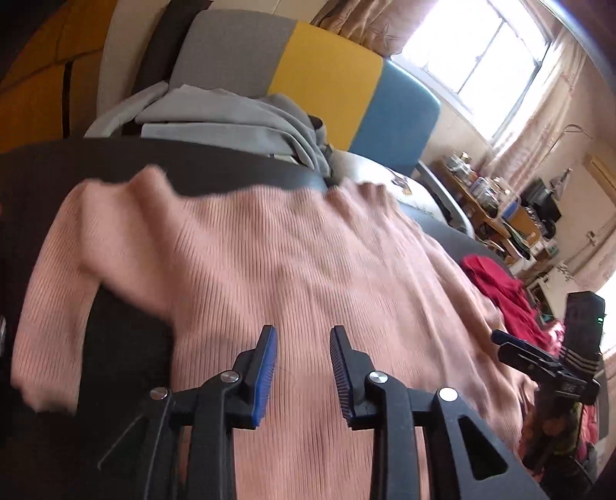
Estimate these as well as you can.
Determine whether the pink ribbed sweater at 288,250 is positioned at a distance of less than 40 cm from the camera. Write 1 for yes and 0 for no. Answer: 1
How far would I have to move to get from the pink ribbed sweater at 288,250 to the cluttered desk at 493,200 in a straight line? Answer: approximately 140.1 cm
What is the direct line distance between the surface at 117,321 and the grey garment at 231,119? Answer: approximately 57.6 cm
distance from the surface at 142,273 to the surface at 459,116? Answer: approximately 176.0 cm
the cluttered desk at 493,200 or the grey garment at 231,119 nearer to camera Answer: the grey garment
Estimate how far from the lens the surface at 450,162 is. Answer: approximately 120.0 cm
Need depth of the surface at 459,116 from the camera. Answer: approximately 104.7 cm
